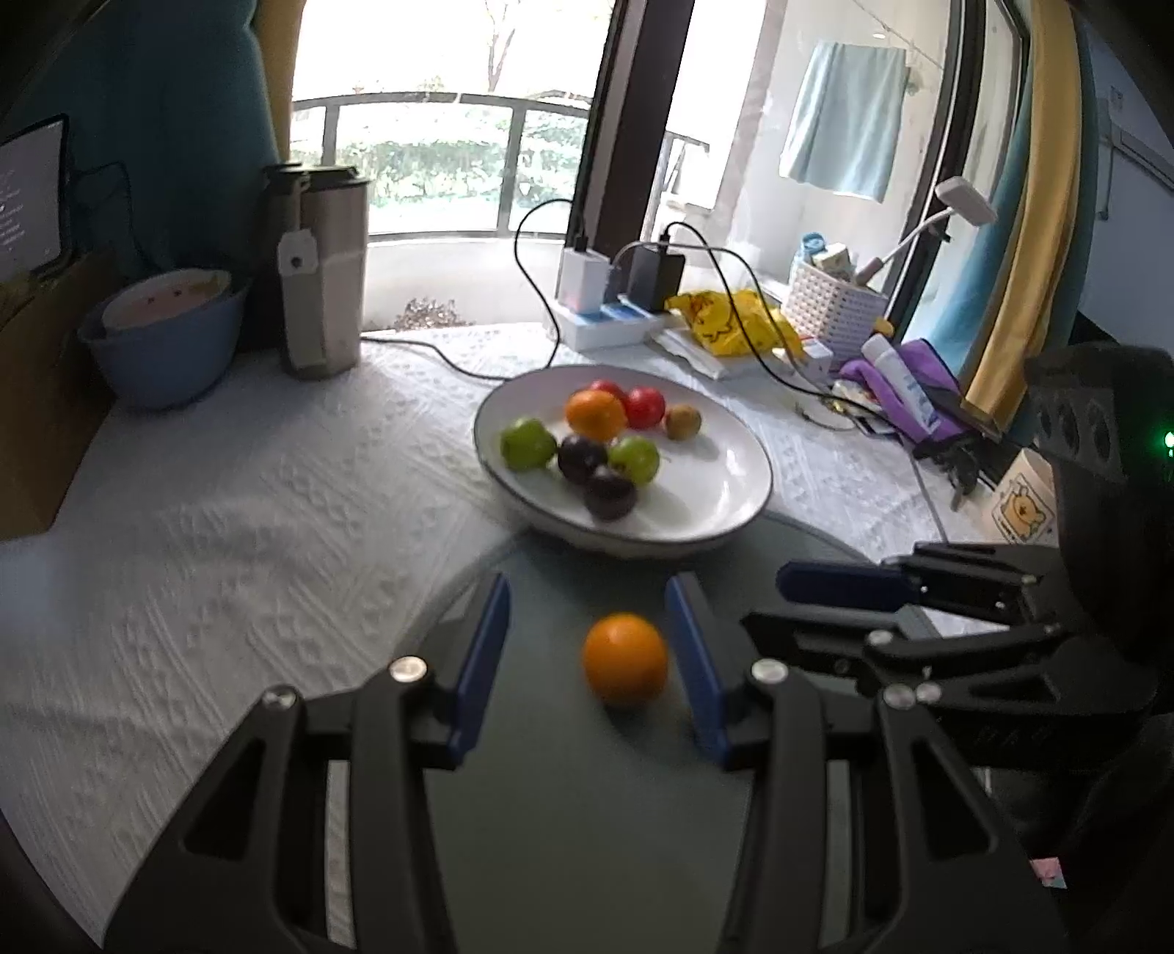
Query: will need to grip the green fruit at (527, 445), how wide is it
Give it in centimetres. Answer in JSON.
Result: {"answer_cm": 2.8}
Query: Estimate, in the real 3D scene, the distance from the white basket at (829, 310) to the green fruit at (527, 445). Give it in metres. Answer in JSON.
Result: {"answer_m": 0.406}
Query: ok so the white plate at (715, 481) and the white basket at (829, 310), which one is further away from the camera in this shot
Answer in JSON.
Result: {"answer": "white basket"}
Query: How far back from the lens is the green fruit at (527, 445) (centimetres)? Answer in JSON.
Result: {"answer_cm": 23.6}
